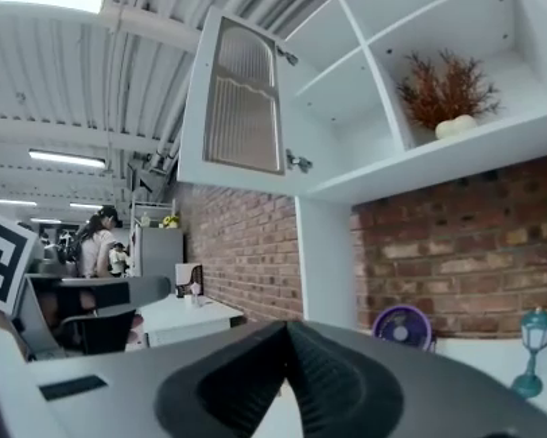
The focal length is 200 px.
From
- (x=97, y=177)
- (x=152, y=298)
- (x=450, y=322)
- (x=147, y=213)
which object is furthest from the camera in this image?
(x=97, y=177)

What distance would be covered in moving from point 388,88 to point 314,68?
509 millimetres

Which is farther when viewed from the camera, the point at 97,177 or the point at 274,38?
the point at 97,177

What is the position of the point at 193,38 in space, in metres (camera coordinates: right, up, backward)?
(-0.664, 1.439, -1.261)

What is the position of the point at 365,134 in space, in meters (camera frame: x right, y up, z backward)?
(0.309, 0.288, -0.617)

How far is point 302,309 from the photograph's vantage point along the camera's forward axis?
899 millimetres

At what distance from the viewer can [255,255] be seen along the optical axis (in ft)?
4.049

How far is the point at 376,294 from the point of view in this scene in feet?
2.061

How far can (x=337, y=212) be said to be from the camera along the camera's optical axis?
630mm

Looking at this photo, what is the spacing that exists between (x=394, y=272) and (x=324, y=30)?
898mm

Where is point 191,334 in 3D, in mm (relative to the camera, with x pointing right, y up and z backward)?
(-479, -672, -1062)

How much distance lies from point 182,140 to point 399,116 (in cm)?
44.9

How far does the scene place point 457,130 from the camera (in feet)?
1.007

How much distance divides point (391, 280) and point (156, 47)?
2.388 metres

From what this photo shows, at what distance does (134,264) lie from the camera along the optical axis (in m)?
2.199

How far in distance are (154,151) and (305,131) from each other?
3.071m

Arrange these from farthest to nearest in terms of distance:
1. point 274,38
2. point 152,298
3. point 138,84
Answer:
point 138,84
point 274,38
point 152,298

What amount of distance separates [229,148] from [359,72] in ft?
1.350

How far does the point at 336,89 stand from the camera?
0.529 metres

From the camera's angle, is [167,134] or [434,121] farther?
[167,134]

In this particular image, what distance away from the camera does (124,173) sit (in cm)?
375.0

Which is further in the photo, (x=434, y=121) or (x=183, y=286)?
(x=183, y=286)

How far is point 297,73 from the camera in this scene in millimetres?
636
